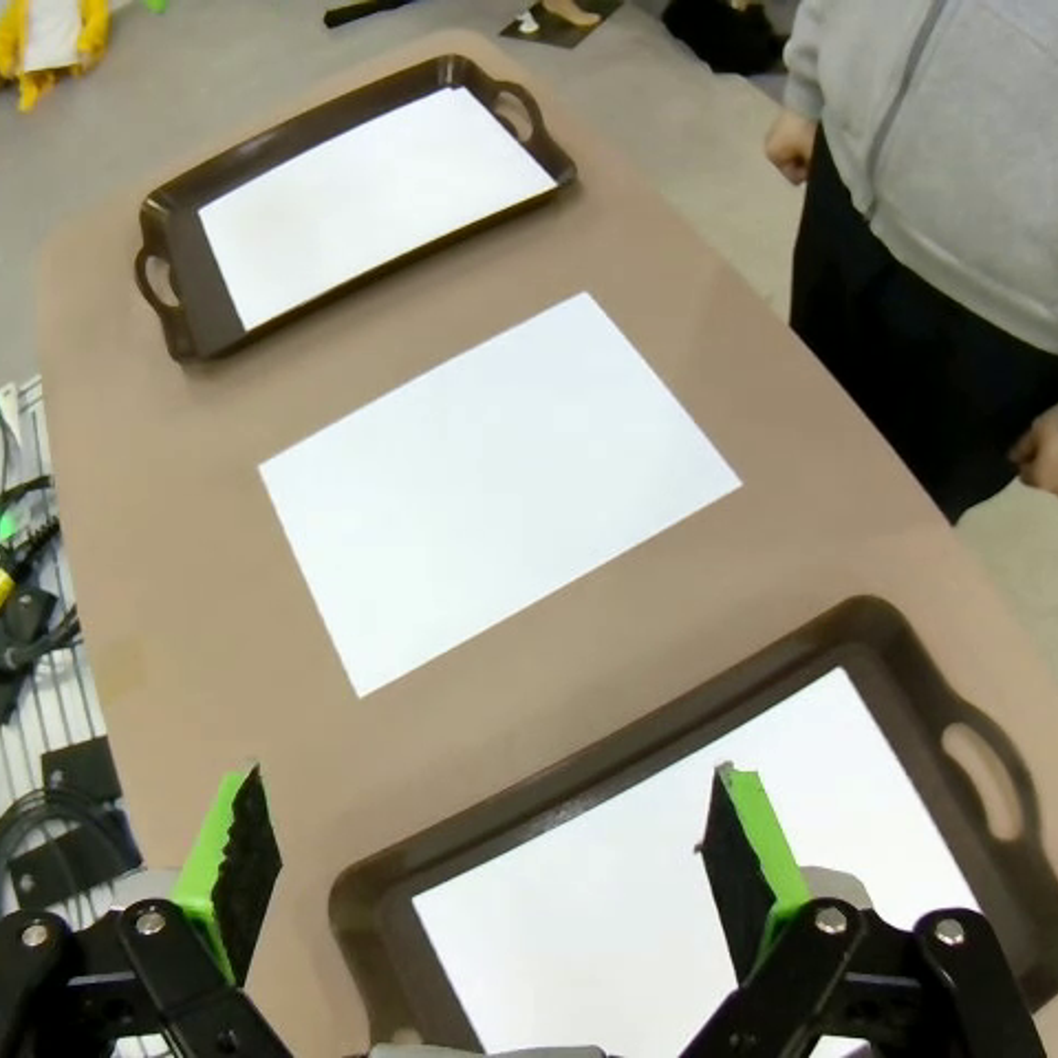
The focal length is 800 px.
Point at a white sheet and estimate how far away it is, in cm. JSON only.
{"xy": [534, 457], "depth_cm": 49.7}
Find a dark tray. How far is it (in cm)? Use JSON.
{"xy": [197, 309], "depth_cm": 61.3}
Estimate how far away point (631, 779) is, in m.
0.408
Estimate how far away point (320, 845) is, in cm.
43.2
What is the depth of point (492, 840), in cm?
41.4
